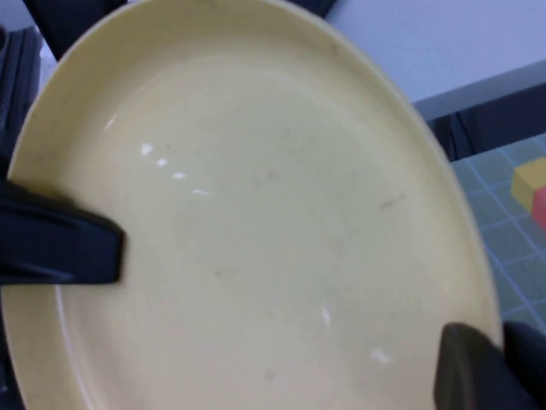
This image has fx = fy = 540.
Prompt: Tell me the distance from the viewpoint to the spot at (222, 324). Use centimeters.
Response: 16.2 cm

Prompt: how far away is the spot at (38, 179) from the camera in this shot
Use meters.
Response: 0.184 m

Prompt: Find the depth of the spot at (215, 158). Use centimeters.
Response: 15.9 cm

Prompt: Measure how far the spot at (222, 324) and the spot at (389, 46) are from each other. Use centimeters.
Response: 53.8 cm

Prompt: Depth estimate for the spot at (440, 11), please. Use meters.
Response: 0.654 m

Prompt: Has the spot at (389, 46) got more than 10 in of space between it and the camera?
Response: Yes

